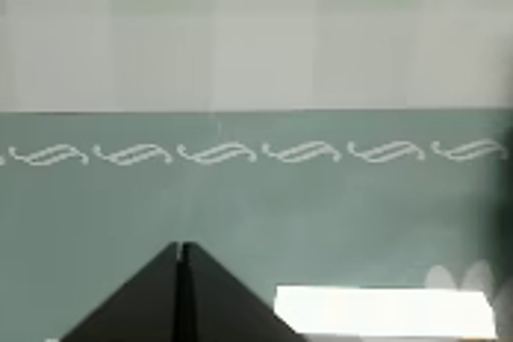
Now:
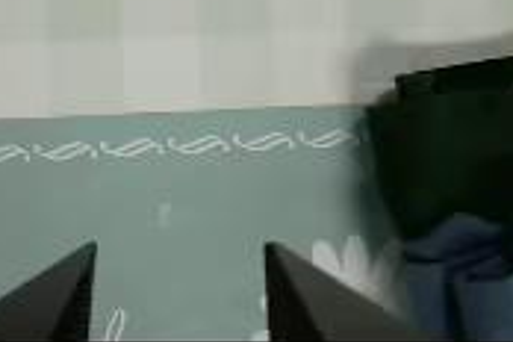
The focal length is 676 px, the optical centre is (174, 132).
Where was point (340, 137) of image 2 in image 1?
[485, 148]
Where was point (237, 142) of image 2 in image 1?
[351, 151]
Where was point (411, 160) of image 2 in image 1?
out of view
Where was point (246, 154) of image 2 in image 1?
[361, 165]
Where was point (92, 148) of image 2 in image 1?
[167, 152]
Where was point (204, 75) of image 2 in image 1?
[318, 66]
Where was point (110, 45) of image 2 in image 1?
[195, 24]
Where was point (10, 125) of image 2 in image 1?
[62, 121]
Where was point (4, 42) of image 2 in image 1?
[53, 16]
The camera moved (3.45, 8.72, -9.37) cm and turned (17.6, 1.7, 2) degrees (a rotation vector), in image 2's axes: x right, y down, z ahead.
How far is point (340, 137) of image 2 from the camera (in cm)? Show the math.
Match in image 1: (485, 148)
Lens distortion: small
With the camera's turn undone = (485, 148) rotated by (-17.6, -1.7, -2) degrees = (481, 351)
Shift in y = 351 - 137 = 214 px
Pixels from centre = 351 - 132 = 219 px
Depth = (focal length * move down - pixels from centre * move ahead) / shift = (676 * 8.72 - 219 * (-9.37)) / 214 = (5894.72 - (-2052.03)) / 214 = 7946.75 / 214 = 37.1 cm
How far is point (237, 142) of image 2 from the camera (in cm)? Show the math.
Match in image 1: (351, 151)
Lens distortion: small
With the camera's turn undone = (351, 151) rotated by (-17.6, -1.7, -2) degrees = (343, 360)
Shift in y = 360 - 142 = 218 px
Pixels from centre = 360 - 132 = 228 px
Depth = (focal length * move down - pixels from centre * move ahead) / shift = (676 * 8.72 - 228 * (-9.37)) / 218 = (5894.72 - (-2136.36)) / 218 = 8031.08 / 218 = 36.8 cm
